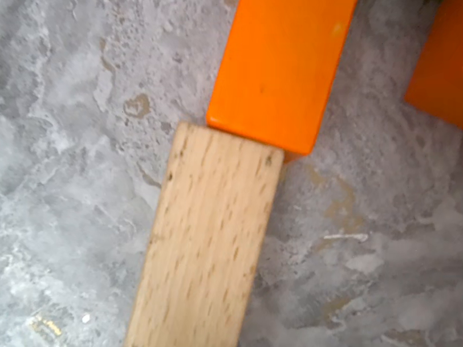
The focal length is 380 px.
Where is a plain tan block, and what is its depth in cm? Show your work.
Position in the image: (219, 186)
Edges: (149, 240), (255, 266)
Size in the image = sqrt((255 - 149)**2 + (266 - 240)**2) = 109 px
Real size ~ 2.8 cm
Distance from the camera = focal length * real size / size in the image = 380 * 2.8 / 109 = 9.8 cm
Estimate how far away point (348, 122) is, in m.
0.13
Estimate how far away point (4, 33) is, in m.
0.12
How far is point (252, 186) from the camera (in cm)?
9.9
